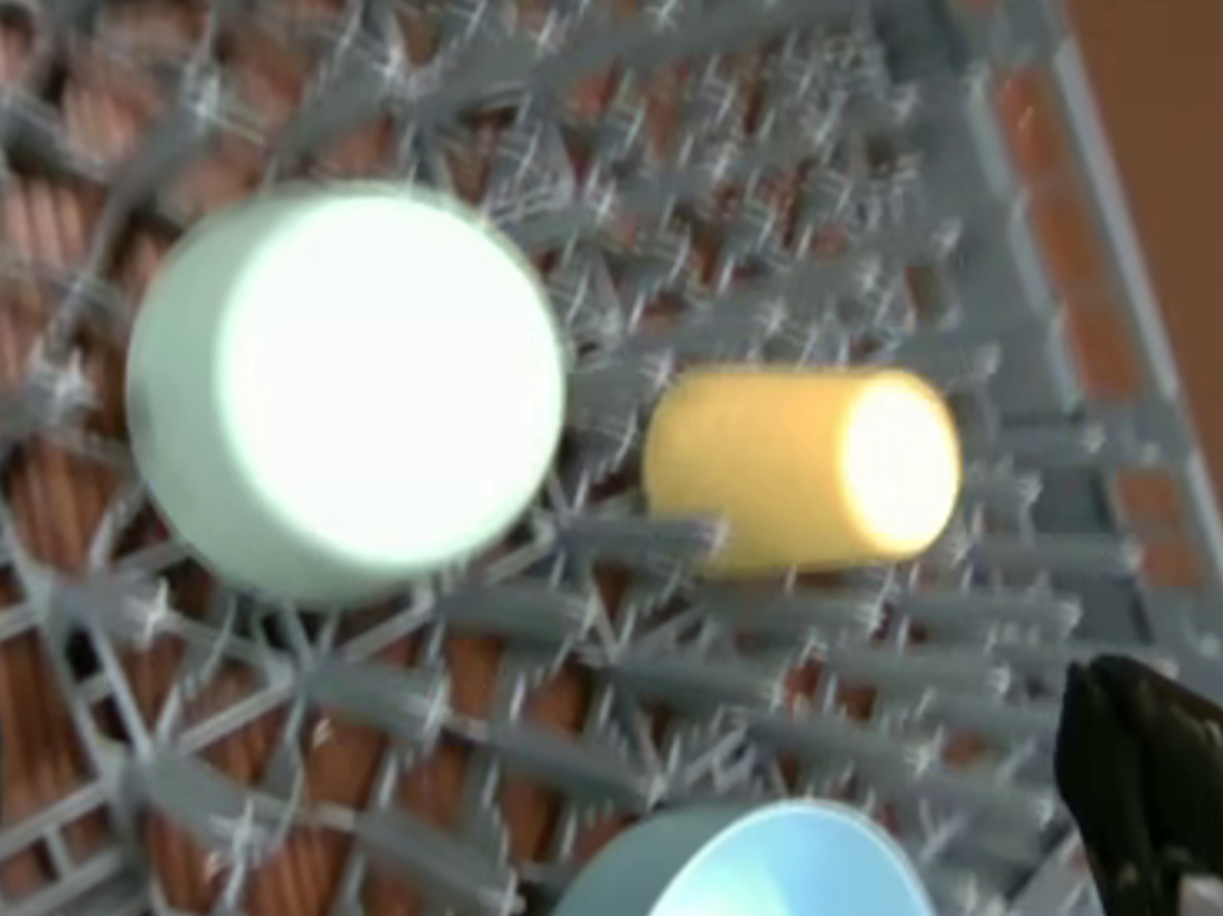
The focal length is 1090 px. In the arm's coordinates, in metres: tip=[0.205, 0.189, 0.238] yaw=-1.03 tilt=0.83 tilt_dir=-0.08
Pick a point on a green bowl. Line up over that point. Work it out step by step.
Green bowl: at (351, 388)
Spot straight below the gripper: (100, 608)
Error right in the image: about 0.048 m
Error up in the image: about 0.051 m
Image right, in the arm's axes = (cos(yaw), sin(yaw)) = (cos(-1.03), sin(-1.03)) = (0.515, -0.857)
Image up, in the arm's axes = (-sin(yaw), cos(yaw)) = (0.857, 0.515)
Move = error right * image right + error up * image up = 0.048 * (0.515, -0.857) + 0.051 * (0.857, 0.515) = (0.068, -0.015) m
New position = tip + move = (0.205, 0.189) + (0.068, -0.015) = (0.273, 0.174) m
Length of the move = sqrt(0.068^2 + (-0.015)^2) = 0.070 m
Lined up before the move (within 0.02 m)? 0.070 >= 0.02, so no
